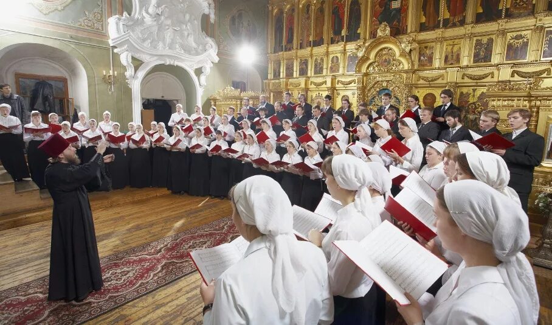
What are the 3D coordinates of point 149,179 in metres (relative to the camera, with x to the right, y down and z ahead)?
(-3.63, 0.48, 8.74)

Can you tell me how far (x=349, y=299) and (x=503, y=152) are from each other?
345cm

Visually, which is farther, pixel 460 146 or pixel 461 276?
pixel 460 146

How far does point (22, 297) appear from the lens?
3617mm

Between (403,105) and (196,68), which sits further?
(196,68)

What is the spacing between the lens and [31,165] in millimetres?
7535

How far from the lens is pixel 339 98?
13281 mm

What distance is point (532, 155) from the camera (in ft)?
14.0

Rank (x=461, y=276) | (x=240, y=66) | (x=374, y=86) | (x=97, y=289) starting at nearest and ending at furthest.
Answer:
(x=461, y=276)
(x=97, y=289)
(x=374, y=86)
(x=240, y=66)

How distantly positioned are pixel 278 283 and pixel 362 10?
13466 millimetres

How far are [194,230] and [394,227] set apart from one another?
15.2ft

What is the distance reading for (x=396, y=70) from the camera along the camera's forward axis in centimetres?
1157

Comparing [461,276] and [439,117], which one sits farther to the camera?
[439,117]

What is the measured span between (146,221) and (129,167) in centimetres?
293

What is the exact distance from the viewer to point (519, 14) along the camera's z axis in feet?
30.3

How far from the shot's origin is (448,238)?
137cm

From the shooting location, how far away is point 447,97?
6.78 meters

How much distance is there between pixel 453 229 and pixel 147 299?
3.51m

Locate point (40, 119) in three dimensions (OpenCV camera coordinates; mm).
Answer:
(-5946, -1082, 7660)

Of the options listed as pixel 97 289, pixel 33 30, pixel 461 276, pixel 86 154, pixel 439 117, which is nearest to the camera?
pixel 461 276

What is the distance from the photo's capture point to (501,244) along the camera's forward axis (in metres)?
1.17

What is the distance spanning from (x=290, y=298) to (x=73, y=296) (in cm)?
336

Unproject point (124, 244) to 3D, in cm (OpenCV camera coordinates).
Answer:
(-252, 138, 507)
